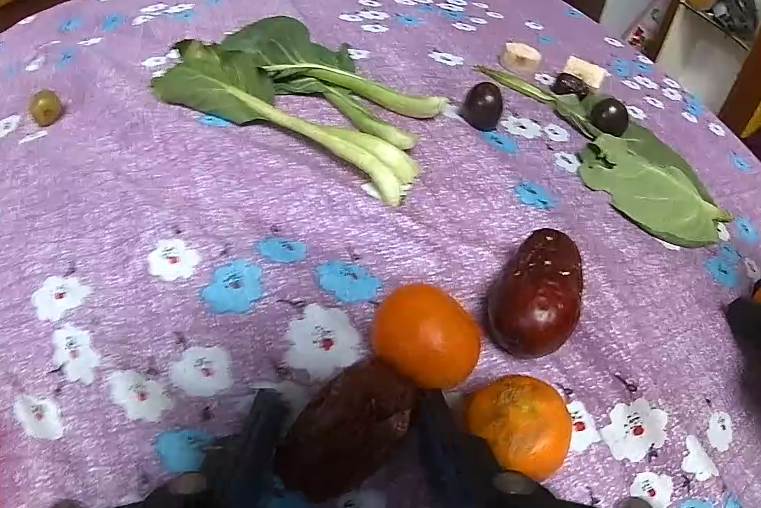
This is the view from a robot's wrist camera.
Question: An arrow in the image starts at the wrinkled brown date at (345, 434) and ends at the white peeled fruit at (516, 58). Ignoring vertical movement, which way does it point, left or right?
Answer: right

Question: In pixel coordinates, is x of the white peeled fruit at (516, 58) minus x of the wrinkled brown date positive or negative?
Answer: positive

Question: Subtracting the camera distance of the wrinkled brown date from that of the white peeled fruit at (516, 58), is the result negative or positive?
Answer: positive

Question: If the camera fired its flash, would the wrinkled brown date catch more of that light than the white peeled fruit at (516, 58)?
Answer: yes

